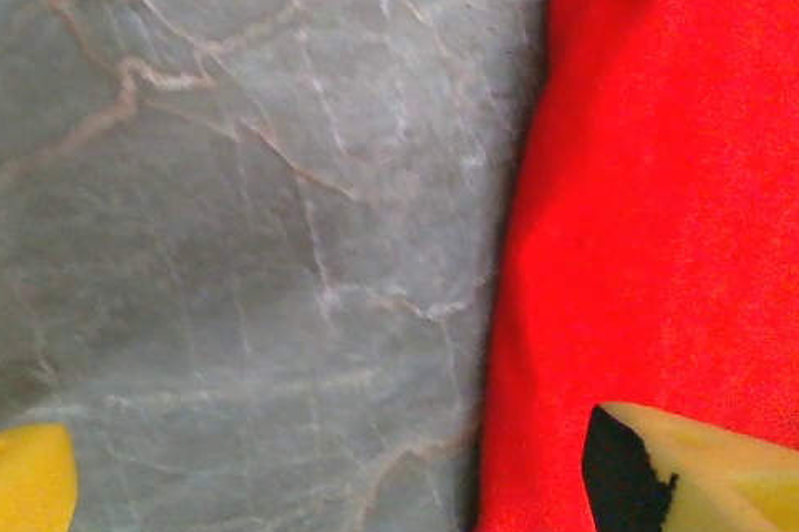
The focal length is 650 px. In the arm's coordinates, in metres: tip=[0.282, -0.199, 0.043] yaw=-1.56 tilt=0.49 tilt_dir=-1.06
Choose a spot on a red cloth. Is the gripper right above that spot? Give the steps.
Red cloth: at (678, 270)
Where the gripper would land: (257, 352)
Error right in the picture ≈ 0.098 m
Error up in the picture ≈ 0.004 m
Picture right, in the arm's axes = (cos(yaw), sin(yaw)) = (cos(-1.56), sin(-1.56)) = (0.011, -1.000)
Picture up, in the arm's axes = (-sin(yaw), cos(yaw)) = (1.000, 0.011)
Move = error right * picture right + error up * picture up = 0.098 * (0.011, -1.000) + 0.004 * (1.000, 0.011) = (0.005, -0.098) m
New position = tip + move = (0.282, -0.199) + (0.005, -0.098) = (0.287, -0.297) m
Distance to move = sqrt(0.005^2 + (-0.098)^2) = 0.098 m
Lined up (within 0.02 m)? 0.098 >= 0.02, so no
